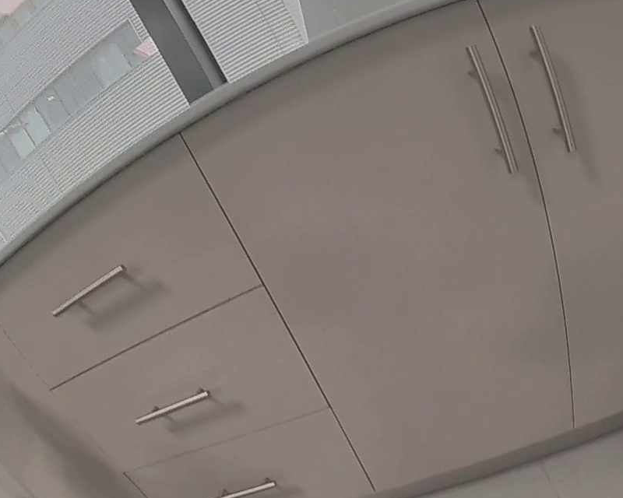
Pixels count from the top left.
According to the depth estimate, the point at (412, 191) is 0.49 meters from the camera.
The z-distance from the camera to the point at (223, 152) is 0.49 meters.
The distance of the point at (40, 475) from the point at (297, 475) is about 0.59 meters.
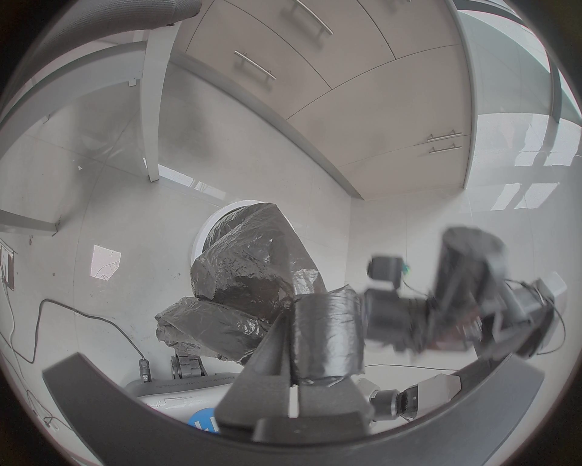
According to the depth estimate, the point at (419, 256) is 0.71 meters from the camera.
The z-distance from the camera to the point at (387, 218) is 0.91 meters.
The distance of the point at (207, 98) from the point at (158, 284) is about 0.65 meters.
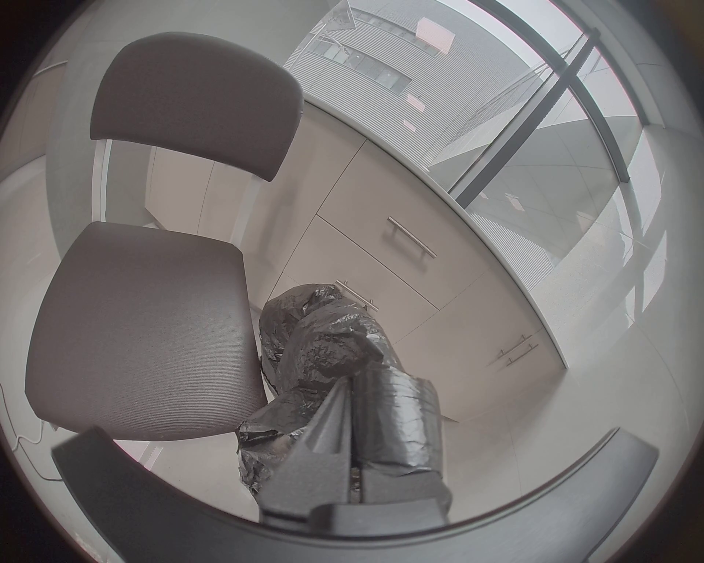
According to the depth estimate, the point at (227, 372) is 0.22 meters from the camera.
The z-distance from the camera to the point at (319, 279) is 0.58 meters.
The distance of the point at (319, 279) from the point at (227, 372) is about 0.39 meters.
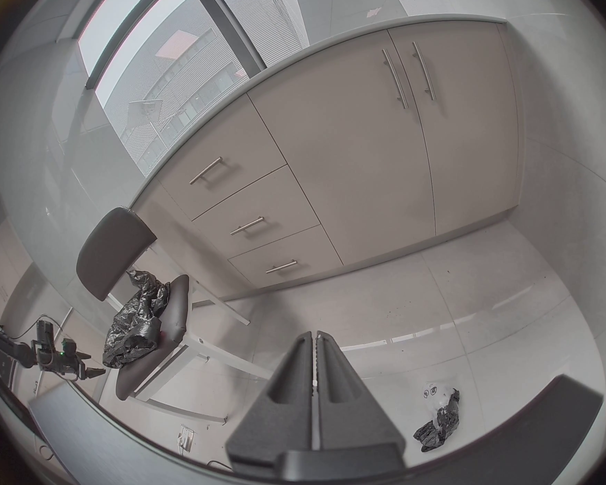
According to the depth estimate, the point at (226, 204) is 0.57 meters from the camera.
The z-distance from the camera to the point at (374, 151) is 0.41 meters.
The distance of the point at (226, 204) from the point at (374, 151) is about 0.48 meters.
